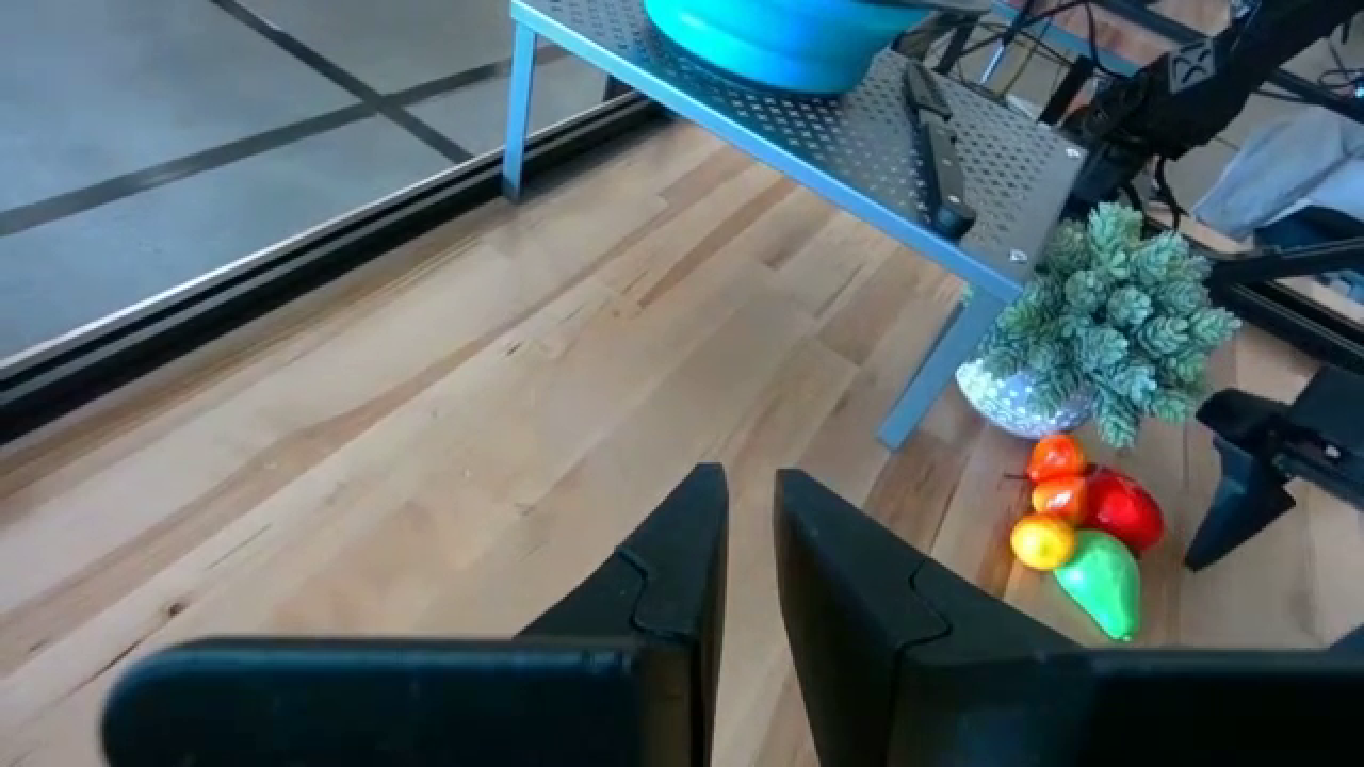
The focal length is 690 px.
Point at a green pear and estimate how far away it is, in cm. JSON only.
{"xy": [1100, 578], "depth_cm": 37.5}
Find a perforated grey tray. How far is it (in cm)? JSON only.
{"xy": [836, 141], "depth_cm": 37.4}
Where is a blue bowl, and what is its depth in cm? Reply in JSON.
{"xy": [802, 45], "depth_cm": 35.3}
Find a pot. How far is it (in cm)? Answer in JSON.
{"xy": [996, 395], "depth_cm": 42.7}
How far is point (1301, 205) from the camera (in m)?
1.796
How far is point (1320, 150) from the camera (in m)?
1.717
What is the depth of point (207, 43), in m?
2.066
